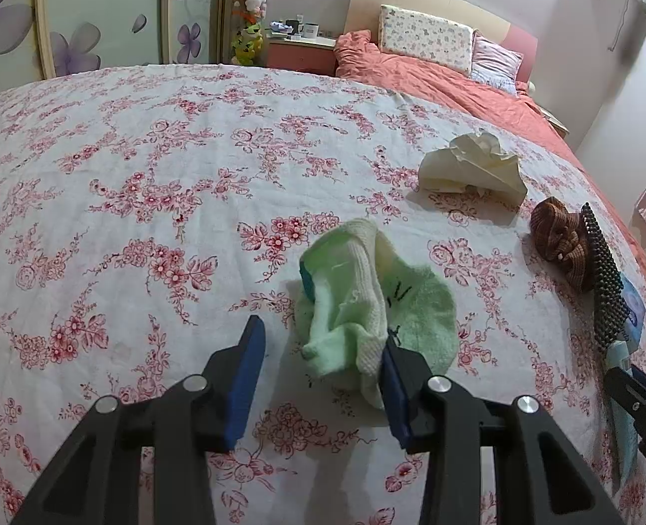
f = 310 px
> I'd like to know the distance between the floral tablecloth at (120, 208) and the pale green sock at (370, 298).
The Euclidean distance from the floral tablecloth at (120, 208) to the pale green sock at (370, 298) measures 5.9 in.
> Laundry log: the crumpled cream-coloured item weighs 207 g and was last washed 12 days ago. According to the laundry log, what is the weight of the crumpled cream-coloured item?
207 g
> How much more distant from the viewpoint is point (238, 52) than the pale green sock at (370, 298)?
Point (238, 52) is more remote from the camera than the pale green sock at (370, 298) by 60.2 in.
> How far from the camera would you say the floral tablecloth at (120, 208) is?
The floral tablecloth at (120, 208) sits 5.9 in from the camera.
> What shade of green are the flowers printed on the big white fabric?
They're not green; they're red and pink.
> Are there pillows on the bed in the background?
Yes, there are pillows at the head of the bed.
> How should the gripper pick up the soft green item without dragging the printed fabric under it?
Pinch a raised fold and lift straight up.
